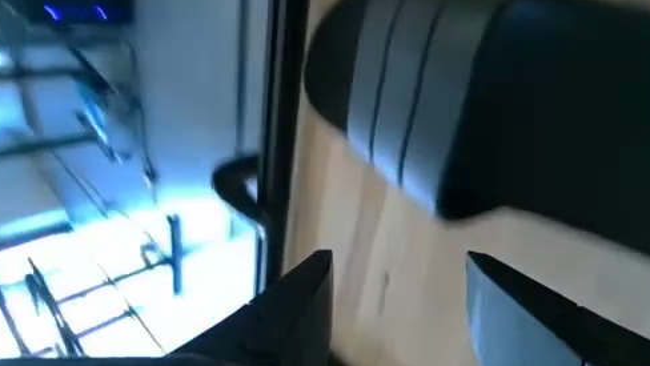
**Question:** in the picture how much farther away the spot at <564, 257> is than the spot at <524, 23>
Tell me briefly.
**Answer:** That's about 56 mm.

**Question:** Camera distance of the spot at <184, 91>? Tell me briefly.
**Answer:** Approximately 2365 mm.

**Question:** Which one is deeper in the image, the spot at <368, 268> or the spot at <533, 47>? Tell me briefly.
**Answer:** It would be the spot at <368, 268>.

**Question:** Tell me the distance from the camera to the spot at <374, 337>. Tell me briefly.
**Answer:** Around 340 mm.

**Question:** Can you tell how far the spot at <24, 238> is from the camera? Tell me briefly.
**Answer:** Estimated at 3713 mm.

